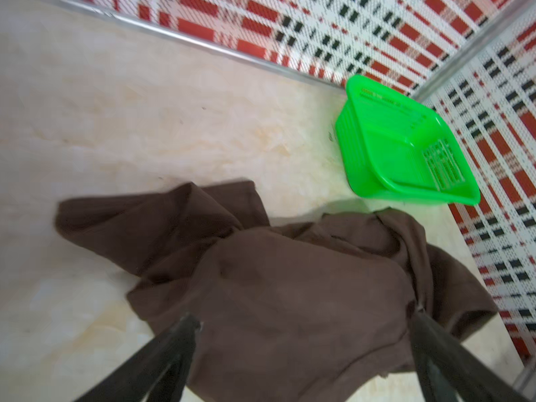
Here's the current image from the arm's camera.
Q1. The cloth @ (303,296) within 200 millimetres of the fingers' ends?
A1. yes

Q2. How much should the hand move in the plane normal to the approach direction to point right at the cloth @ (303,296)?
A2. right by 3 millimetres, down by 105 millimetres

